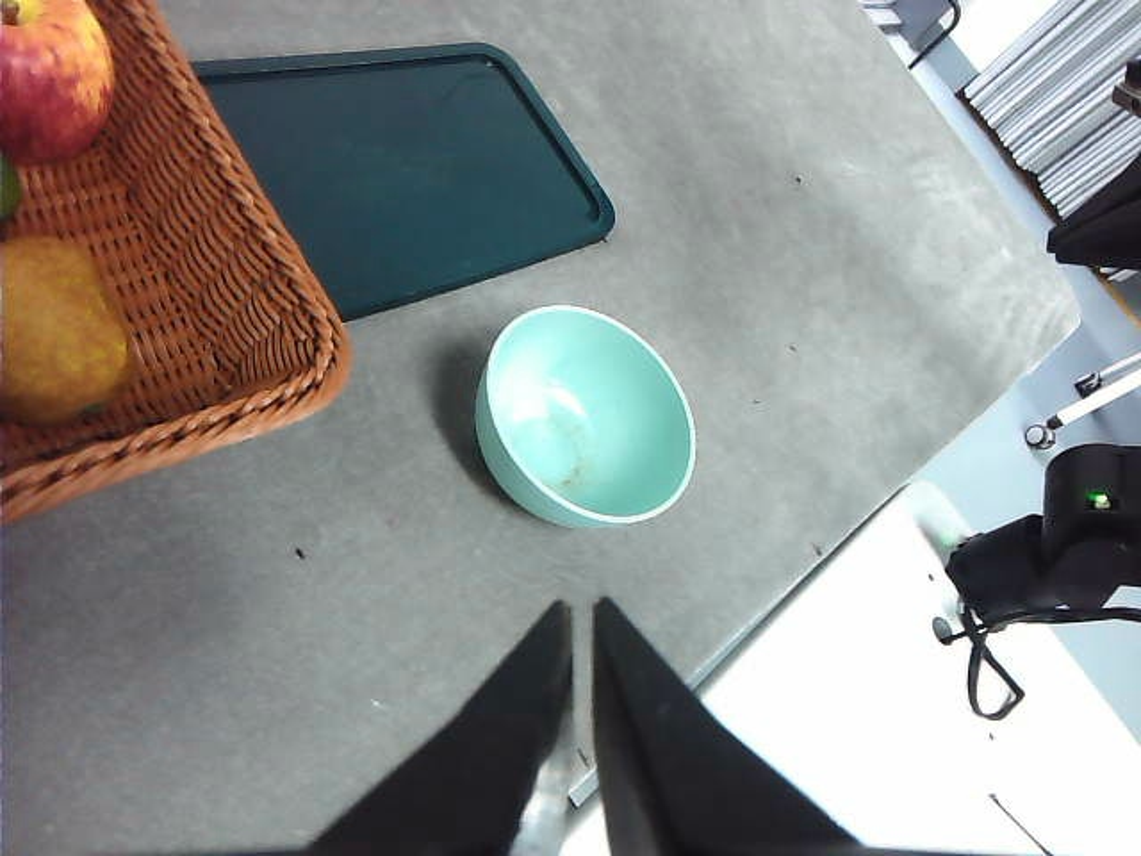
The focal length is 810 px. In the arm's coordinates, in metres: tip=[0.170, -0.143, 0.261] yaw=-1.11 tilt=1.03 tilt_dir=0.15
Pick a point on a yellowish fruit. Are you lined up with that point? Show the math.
Yellowish fruit: pixel (57, 330)
Where the gripper would land if it went straight down: (294, 839)
Error right in the picture ≈ -0.123 m
Error up in the picture ≈ 0.148 m
Picture right, in the arm's axes = (cos(yaw), sin(yaw)) = (cos(-1.11), sin(-1.11)) = (0.445, -0.896)
Picture up, in the arm's axes = (-sin(yaw), cos(yaw)) = (0.896, 0.445)
Move = error right × picture right + error up × picture up = -0.123 × (0.445, -0.896) + 0.148 × (0.896, 0.445) = (0.078, 0.176) m
New position = tip + move = (0.170, -0.143) + (0.078, 0.176) = (0.248, 0.033) m
Distance to move = √(0.078² + 0.176²) = 0.193 m
Lined up (within 0.02 m)? 0.193 ≥ 0.02, so no
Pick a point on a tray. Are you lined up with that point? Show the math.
Tray: pixel (402, 170)
Where the gripper would land if it went straight down: (294, 839)
Error right in the picture ≈ -0.010 m (measured parallel to the ground, though from here the point appears right of the landing spot)
Error up in the picture ≈ 0.353 m
Picture right, in the arm's axes = (cos(yaw), sin(yaw)) = (cos(-1.11), sin(-1.11)) = (0.445, -0.896)
Picture up, in the arm's axes = (-sin(yaw), cos(yaw)) = (0.896, 0.445)
Move = error right × picture right + error up × picture up = -0.010 × (0.445, -0.896) + 0.353 × (0.896, 0.445) = (0.312, 0.166) m
New position = tip + move = (0.170, -0.143) + (0.312, 0.166) = (0.482, 0.023) m
Distance to move = √(0.312² + 0.166²) = 0.353 m
Lined up (within 0.02 m)? 0.353 ≥ 0.02, so no
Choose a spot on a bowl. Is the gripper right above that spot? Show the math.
Bowl: pixel (585, 416)
Where the gripper would land if it went straight down: (294, 839)
Error right in the picture ≈ 0.120 m
Error up in the picture ≈ 0.226 m
Picture right, in the arm's axes = (cos(yaw), sin(yaw)) = (cos(-1.11), sin(-1.11)) = (0.445, -0.896)
Picture up, in the arm's axes = (-sin(yaw), cos(yaw)) = (0.896, 0.445)
Move = error right × picture right + error up × picture up = 0.120 × (0.445, -0.896) + 0.226 × (0.896, 0.445) = (0.256, -0.007) m
New position = tip + move = (0.170, -0.143) + (0.256, -0.007) = (0.426, -0.150) m
Distance to move = √(0.256² + (-0.007)²) = 0.256 m
Lined up (within 0.02 m)? 0.256 ≥ 0.02, so no
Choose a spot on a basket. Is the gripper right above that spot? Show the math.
Basket: pixel (214, 286)
Where the gripper would land if it went straight down: (294, 839)
Error right in the picture ≈ -0.082 m
Error up in the picture ≈ 0.210 m
Picture right, in the arm's axes = (cos(yaw), sin(yaw)) = (cos(-1.11), sin(-1.11)) = (0.445, -0.896)
Picture up, in the arm's axes = (-sin(yaw), cos(yaw)) = (0.896, 0.445)
Move = error right × picture right + error up × picture up = -0.082 × (0.445, -0.896) + 0.210 × (0.896, 0.445) = (0.152, 0.167) m
New position = tip + move = (0.170, -0.143) + (0.152, 0.167) = (0.322, 0.024) m
Distance to move = √(0.152² + 0.167²) = 0.226 m
Lined up (within 0.02 m)? 0.226 ≥ 0.02, so no
